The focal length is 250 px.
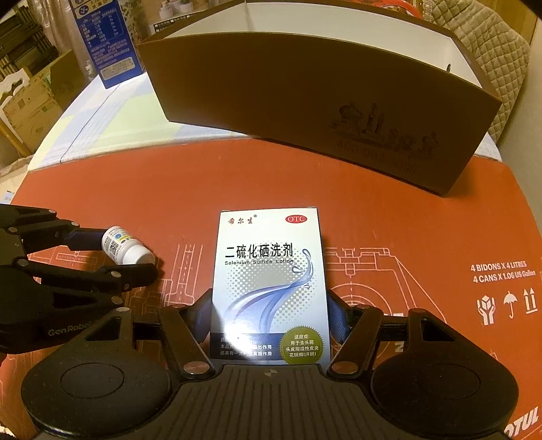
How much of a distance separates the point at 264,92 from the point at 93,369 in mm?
227

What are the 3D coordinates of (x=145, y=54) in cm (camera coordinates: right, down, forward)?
(-13.5, -19.5, 19.8)

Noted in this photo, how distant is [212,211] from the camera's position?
21.8cm

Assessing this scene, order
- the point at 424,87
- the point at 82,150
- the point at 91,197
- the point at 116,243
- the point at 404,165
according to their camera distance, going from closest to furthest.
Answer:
the point at 424,87, the point at 116,243, the point at 404,165, the point at 91,197, the point at 82,150

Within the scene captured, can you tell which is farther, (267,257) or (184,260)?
(184,260)

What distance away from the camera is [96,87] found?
1.339 feet

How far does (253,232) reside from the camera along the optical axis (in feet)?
0.461

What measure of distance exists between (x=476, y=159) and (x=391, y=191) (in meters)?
0.160

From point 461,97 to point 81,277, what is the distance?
0.877 feet

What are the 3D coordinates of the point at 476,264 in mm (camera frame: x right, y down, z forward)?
(184, 27, 171)

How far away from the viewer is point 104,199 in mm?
239

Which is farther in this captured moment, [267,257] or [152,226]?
[152,226]

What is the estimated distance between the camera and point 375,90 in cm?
15.5

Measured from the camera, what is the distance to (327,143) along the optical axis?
0.224m

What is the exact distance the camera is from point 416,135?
16.9 cm

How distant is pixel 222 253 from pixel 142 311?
100 mm

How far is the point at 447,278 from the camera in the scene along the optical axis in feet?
0.556
